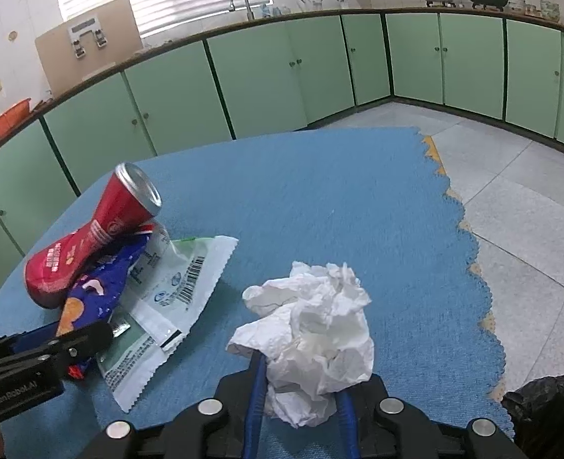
1. So which is further, the point at 313,253 or the point at 524,94?
The point at 524,94.
2. In this picture, how far from the camera is the point at 528,417? Roughly is fine.
22 centimeters.
3. Compute the depth of the point at 99,105 in camera coordinates. Roughly is fine.
118 centimeters.
4. Tell me the distance from the camera to the point at 210,425. Roughly is fine.
7 centimeters.
5. Give the 3D distance separating the point at 99,105 and the point at 125,321. Roughly is fine.
142 centimeters.
6. depth from camera for the point at 125,321
Roughly is fine.
18 centimeters.
7. Depth to the point at 247,102, please. Roughly is fine.
161 centimeters.
8. How long would a straight line from the point at 210,425 to the point at 524,94 be? Roughly is fine.
207 centimeters.
